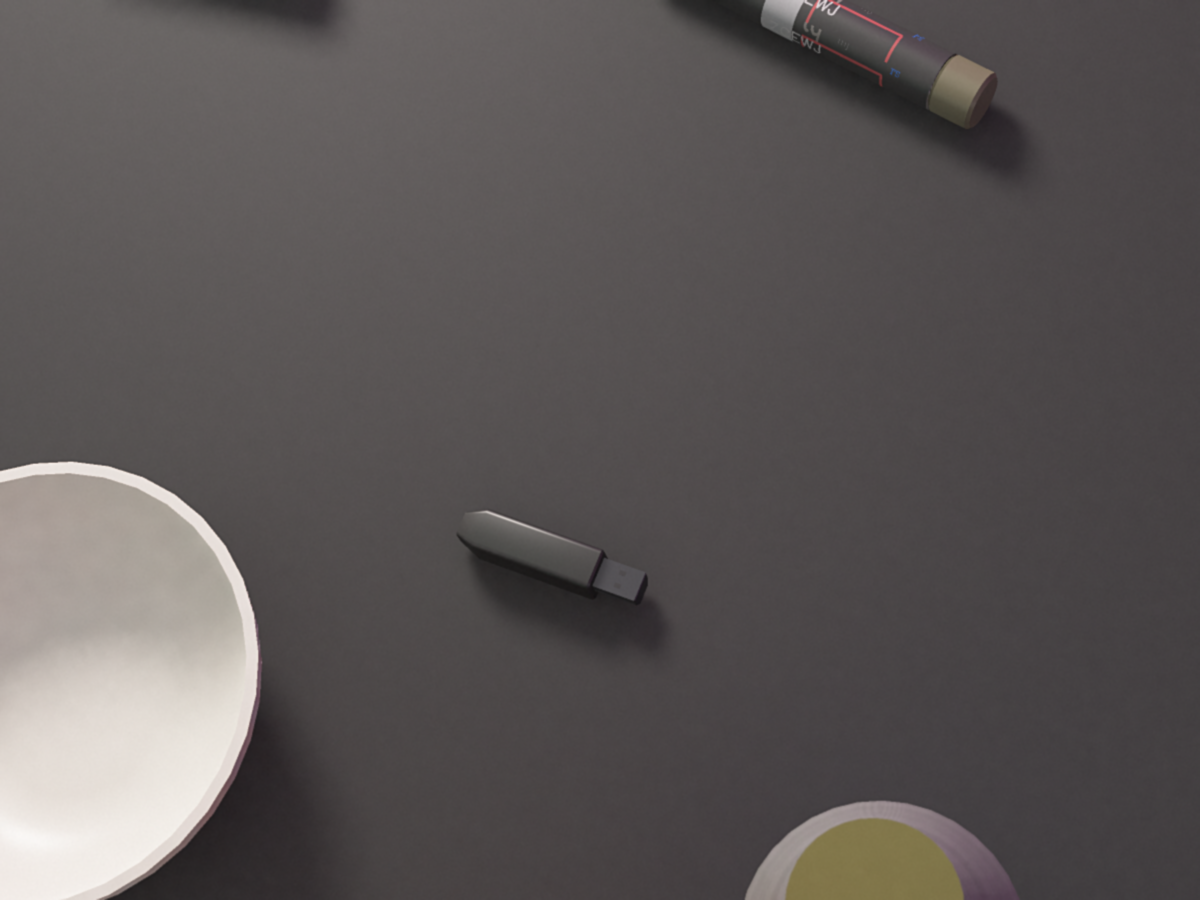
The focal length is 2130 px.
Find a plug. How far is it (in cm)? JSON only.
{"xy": [549, 557], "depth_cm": 54.7}
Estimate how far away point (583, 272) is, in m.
0.59
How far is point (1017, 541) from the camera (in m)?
0.54
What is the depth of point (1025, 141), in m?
0.58
